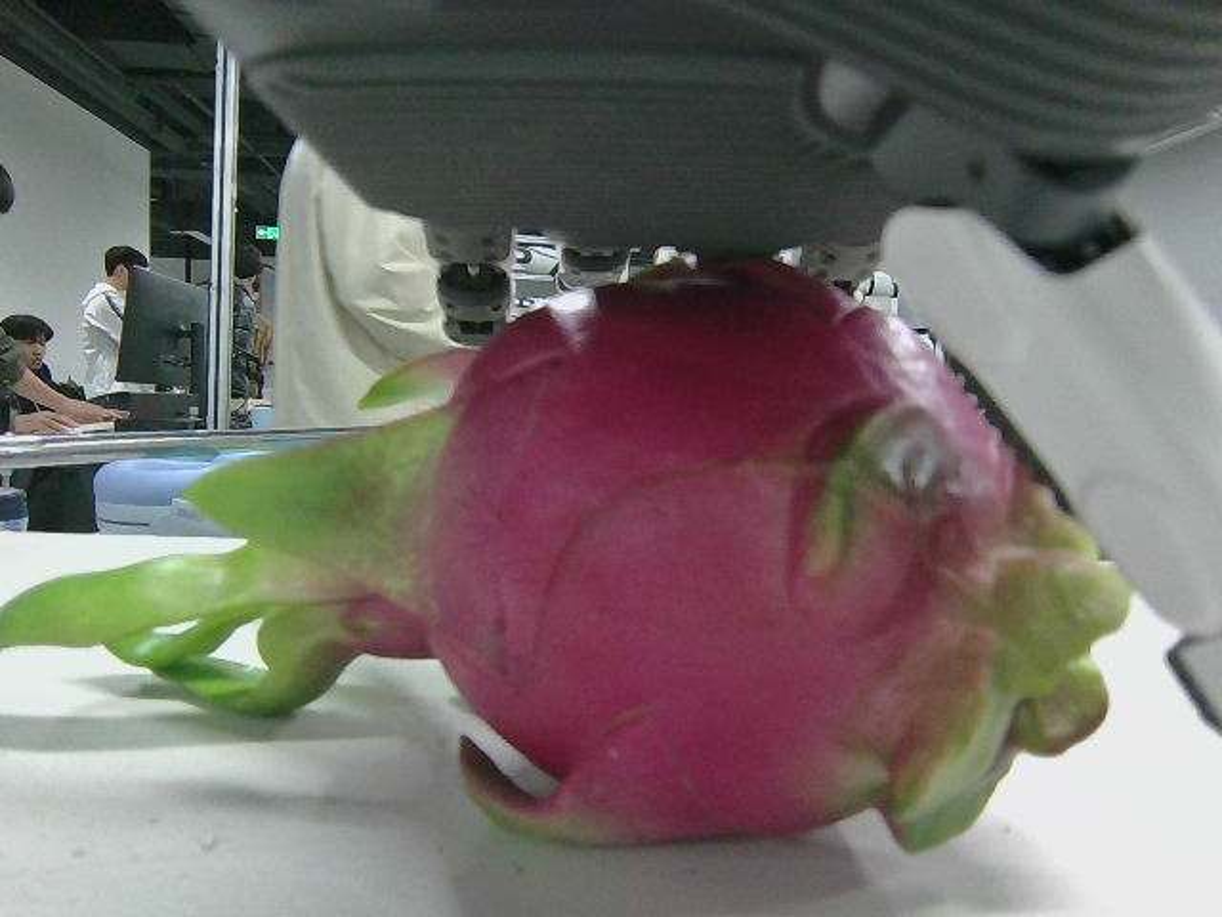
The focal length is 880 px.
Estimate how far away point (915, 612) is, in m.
0.121
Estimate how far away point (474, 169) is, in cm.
9.8
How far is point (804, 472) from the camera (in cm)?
11.6
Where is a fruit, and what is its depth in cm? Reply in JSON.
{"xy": [707, 553], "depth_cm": 11.5}
